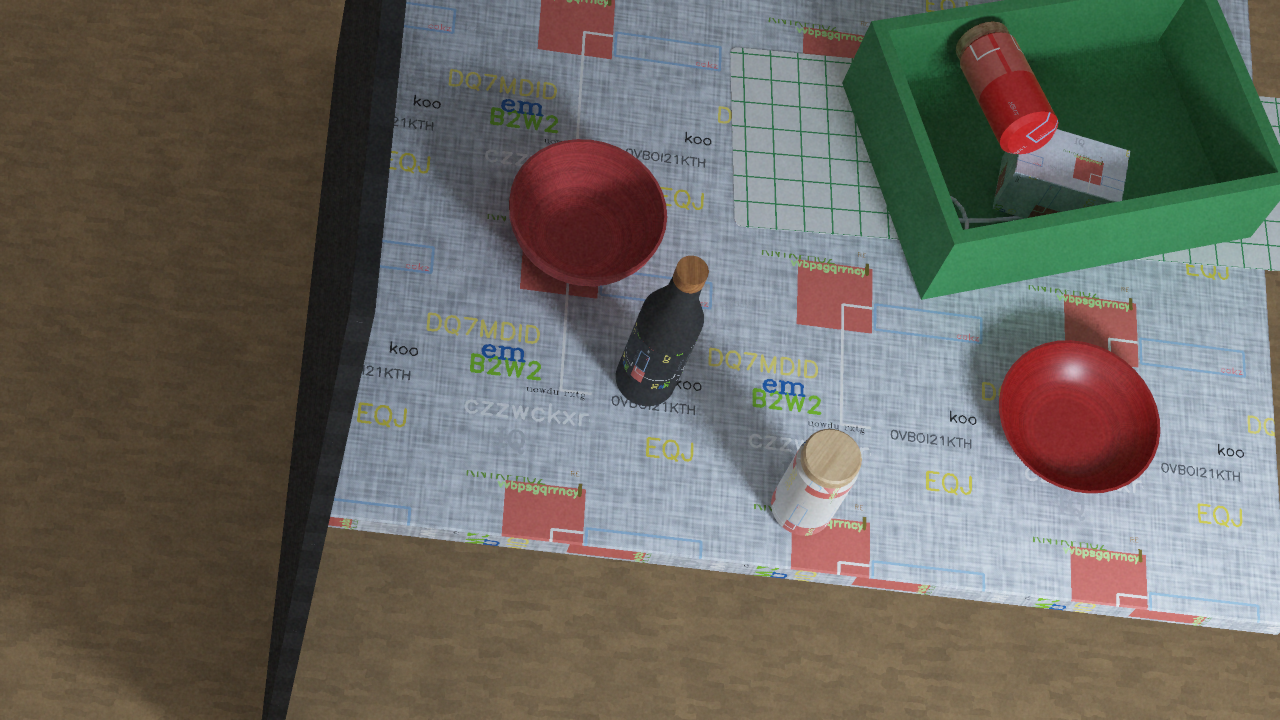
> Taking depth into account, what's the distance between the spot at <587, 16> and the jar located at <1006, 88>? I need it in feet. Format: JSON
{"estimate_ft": 1.5}
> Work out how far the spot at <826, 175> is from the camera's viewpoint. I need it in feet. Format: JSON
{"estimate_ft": 9.3}
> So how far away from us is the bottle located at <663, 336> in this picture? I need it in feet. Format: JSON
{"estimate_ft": 8.4}
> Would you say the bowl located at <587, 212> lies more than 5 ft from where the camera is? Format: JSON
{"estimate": true}
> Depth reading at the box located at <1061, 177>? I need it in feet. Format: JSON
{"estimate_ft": 9.2}
